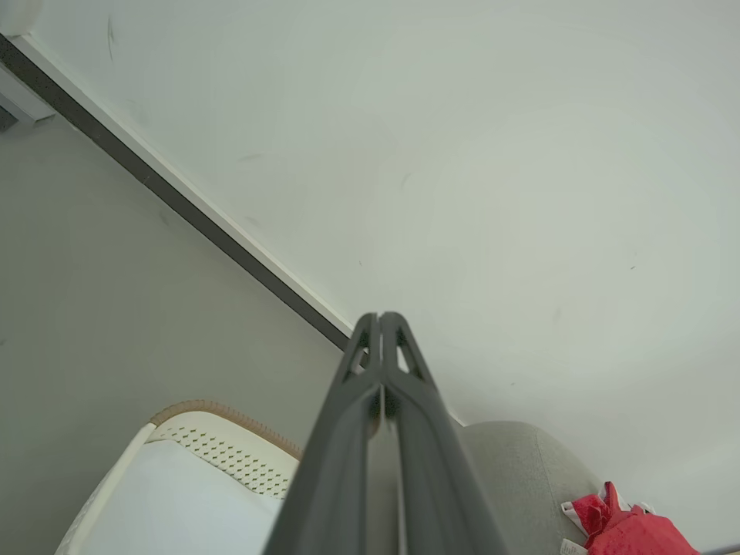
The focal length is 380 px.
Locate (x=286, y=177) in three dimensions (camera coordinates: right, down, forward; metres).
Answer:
(-0.139, -0.165, 0.620)

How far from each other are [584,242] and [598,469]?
775 mm

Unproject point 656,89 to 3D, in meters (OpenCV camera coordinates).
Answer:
(0.392, -0.257, 0.495)

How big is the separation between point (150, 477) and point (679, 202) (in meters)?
0.81

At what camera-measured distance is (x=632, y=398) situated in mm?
878

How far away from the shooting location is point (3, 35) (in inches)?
18.88

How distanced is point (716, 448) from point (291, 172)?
1270 mm

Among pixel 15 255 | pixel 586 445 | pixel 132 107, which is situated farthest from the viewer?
pixel 586 445

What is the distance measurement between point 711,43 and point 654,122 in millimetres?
111

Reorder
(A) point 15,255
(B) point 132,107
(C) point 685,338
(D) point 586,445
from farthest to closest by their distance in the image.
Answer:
1. (D) point 586,445
2. (C) point 685,338
3. (B) point 132,107
4. (A) point 15,255

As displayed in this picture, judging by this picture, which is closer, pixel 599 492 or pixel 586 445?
pixel 599 492

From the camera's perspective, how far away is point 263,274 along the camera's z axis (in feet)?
2.42

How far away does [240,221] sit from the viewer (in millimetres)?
680

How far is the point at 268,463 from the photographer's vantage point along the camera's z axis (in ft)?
1.45

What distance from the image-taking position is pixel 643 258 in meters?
0.65

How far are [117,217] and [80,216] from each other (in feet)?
0.17

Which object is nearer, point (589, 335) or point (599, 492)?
point (599, 492)

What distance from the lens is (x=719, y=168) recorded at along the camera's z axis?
0.55m

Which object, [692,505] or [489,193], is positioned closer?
[489,193]

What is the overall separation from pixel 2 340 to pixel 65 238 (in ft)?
0.52

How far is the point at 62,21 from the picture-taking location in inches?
19.65

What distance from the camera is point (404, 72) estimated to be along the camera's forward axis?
510 mm

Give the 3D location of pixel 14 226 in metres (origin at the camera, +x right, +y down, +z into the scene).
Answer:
(-0.443, -0.064, 0.450)
